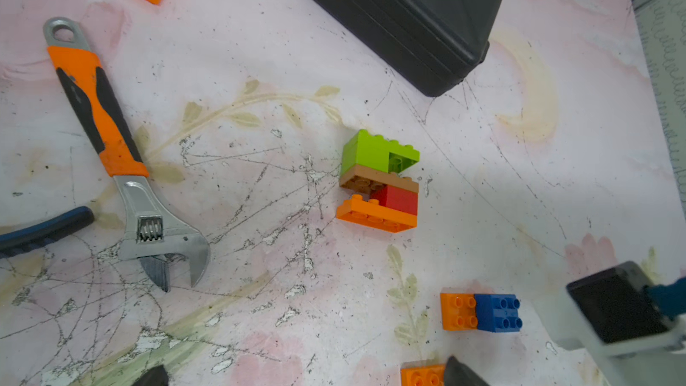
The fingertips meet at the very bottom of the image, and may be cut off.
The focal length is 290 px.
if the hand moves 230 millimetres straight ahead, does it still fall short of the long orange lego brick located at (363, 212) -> No.
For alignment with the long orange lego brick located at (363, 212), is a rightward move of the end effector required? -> Yes.
